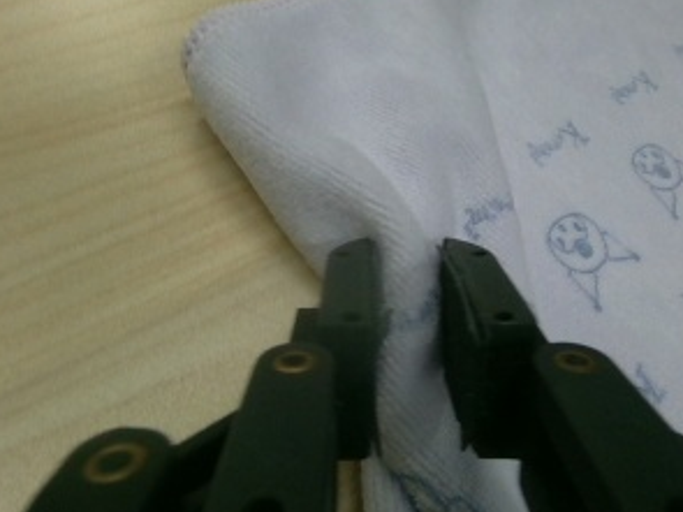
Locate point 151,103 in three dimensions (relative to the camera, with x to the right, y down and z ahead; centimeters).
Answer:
(-4.9, -4.0, 13.2)

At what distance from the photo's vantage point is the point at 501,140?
0.15 meters

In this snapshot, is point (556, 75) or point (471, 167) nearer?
point (471, 167)

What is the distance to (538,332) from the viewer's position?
74 mm

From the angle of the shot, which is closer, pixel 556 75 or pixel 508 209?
pixel 508 209

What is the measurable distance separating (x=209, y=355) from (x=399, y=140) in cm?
6.5

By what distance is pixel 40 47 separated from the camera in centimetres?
13.0

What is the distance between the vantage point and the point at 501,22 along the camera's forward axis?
18.1 centimetres

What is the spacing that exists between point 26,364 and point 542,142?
151mm

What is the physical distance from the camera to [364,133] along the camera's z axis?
0.11 meters

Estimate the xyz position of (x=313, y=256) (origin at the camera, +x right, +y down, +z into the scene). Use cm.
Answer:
(-0.5, 0.0, 10.2)

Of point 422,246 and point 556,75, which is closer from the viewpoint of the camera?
point 422,246

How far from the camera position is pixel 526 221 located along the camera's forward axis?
0.14m

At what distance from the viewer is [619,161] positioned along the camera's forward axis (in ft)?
0.55

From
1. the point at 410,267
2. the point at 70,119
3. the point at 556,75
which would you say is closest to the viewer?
the point at 410,267

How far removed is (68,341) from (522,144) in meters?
0.14

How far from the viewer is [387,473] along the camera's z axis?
0.09m

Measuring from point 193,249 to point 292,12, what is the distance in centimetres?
6.3

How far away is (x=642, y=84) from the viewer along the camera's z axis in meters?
0.19

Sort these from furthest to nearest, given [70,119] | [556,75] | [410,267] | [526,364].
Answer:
[556,75]
[70,119]
[410,267]
[526,364]

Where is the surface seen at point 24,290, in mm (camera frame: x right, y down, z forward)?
(-65, 7, 104)

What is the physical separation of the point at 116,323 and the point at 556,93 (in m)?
0.16
